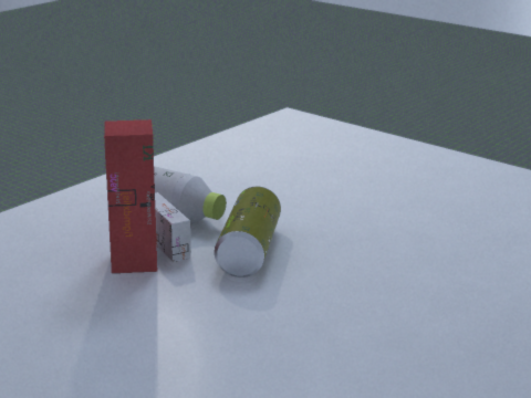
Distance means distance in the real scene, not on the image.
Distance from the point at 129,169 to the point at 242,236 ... 13.4 cm
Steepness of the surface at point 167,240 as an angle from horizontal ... 90°
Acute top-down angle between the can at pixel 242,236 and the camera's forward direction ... 8°
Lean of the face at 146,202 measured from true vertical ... 0°
